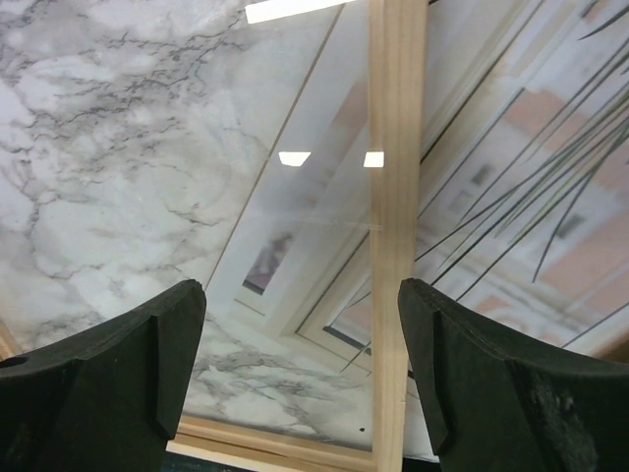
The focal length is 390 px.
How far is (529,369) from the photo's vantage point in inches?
2.48

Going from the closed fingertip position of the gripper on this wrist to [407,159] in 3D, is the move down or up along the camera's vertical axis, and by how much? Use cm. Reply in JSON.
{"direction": "up", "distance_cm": 5.1}

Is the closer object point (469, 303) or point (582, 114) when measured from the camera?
point (582, 114)

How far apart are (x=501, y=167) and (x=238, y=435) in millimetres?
262

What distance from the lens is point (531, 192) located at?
15.5 centimetres

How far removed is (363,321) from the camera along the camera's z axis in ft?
0.687

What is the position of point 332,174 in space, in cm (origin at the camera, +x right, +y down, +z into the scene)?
(0.7, -2.8, 17.1)

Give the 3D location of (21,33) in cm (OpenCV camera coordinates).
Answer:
(-13.6, -9.4, 17.5)

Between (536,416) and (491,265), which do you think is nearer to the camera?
(536,416)

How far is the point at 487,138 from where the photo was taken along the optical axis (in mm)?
149

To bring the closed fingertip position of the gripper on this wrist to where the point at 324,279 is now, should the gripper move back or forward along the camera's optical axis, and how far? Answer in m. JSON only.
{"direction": "forward", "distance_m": 0.052}

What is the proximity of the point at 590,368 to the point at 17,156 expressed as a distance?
0.883 feet

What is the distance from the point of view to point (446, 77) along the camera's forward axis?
14.2cm

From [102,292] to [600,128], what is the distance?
283 millimetres

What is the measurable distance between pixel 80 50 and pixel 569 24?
0.645 feet

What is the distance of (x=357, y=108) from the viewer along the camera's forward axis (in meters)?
0.154

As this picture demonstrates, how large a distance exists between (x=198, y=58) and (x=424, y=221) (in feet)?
0.394

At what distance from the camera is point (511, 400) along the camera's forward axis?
2.66 inches

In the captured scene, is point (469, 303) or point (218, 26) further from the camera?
point (469, 303)

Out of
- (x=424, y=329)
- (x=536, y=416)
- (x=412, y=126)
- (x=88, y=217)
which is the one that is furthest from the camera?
(x=88, y=217)

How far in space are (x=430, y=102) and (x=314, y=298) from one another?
114 mm

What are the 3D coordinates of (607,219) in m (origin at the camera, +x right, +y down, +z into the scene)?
(0.118, -0.007, 0.154)

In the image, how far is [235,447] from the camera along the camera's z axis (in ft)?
0.953

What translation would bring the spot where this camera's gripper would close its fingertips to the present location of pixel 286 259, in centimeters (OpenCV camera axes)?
(-1.0, -0.9, 5.1)

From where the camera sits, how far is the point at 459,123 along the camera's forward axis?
148 mm

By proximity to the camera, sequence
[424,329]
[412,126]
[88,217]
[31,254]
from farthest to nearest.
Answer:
1. [31,254]
2. [88,217]
3. [412,126]
4. [424,329]

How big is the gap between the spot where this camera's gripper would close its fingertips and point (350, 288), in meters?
0.057
